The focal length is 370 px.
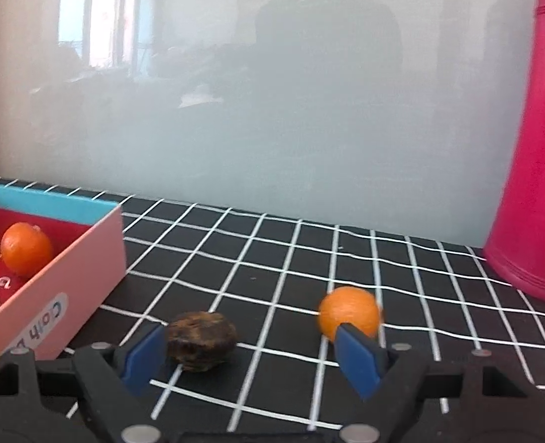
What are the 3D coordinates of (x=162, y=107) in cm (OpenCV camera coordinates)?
(-13.1, -14.0, 42.0)

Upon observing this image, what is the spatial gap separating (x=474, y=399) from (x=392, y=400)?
18 millimetres

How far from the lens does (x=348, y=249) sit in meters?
0.348

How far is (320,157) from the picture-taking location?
413 mm

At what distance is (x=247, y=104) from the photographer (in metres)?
0.404

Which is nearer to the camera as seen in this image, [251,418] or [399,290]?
[251,418]

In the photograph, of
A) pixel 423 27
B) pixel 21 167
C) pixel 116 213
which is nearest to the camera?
pixel 116 213

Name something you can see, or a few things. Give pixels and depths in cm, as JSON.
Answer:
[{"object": "red-lined tray box", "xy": [81, 281], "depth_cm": 20.2}]

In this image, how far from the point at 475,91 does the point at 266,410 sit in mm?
380

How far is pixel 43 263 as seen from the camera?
23.5cm

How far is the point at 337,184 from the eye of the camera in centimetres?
42.0

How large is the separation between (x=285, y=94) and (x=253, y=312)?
0.250 metres

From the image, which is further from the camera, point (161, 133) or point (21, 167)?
point (21, 167)

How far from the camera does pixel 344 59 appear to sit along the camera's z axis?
0.368 m

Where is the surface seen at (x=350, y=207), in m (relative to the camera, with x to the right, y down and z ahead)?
(0.091, -0.017, 0.427)

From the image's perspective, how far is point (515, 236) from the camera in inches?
12.49

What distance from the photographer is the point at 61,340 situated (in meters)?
0.184

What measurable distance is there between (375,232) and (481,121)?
0.592ft
